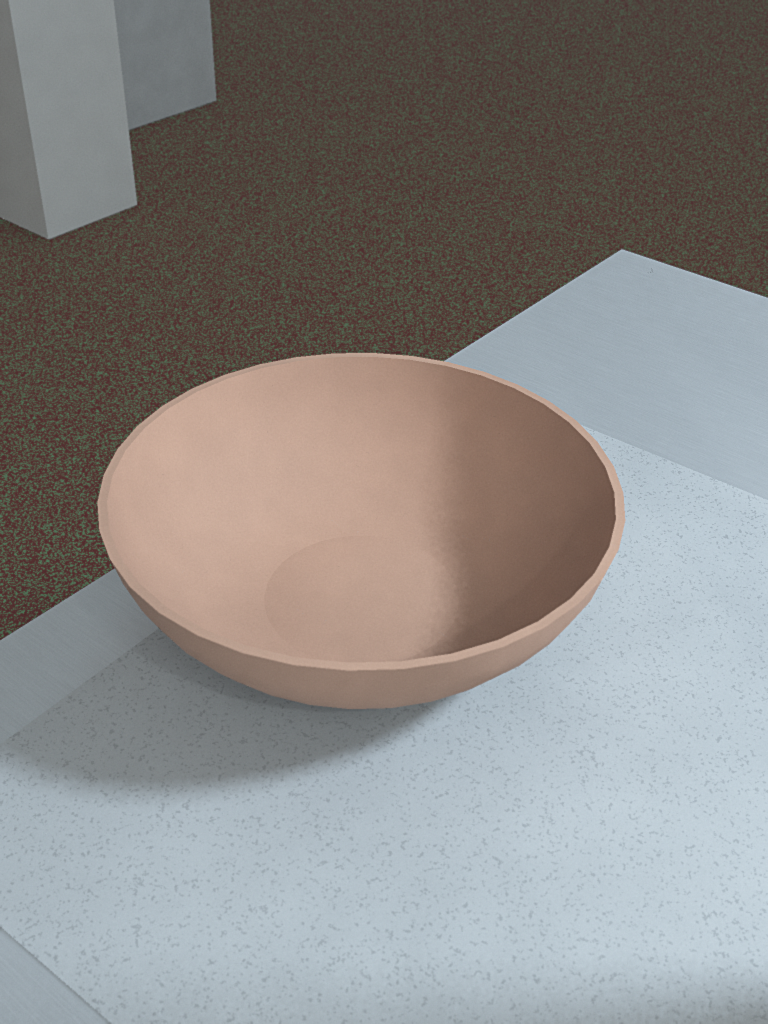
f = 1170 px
- Need depth of the bowl at (361, 526) from the camera. No need to be exact.
- around 18 inches
- Is the distance from the camera to the surface at (186, 78) smaller than the distance from the camera to the surface at (566, 454)?
- no
- Along the viewing direction, how far away is the surface at (385, 644)? No need to be exact.
- around 16 inches
- Is the surface at (170, 894) further back in the scene than the surface at (229, 619)?
- no
- how about the surface at (583, 337), is it farther than 40 inches from the camera
- no
- If I'm looking through this camera, how far away is the surface at (102, 277)? No need to be exact.
- around 78 inches
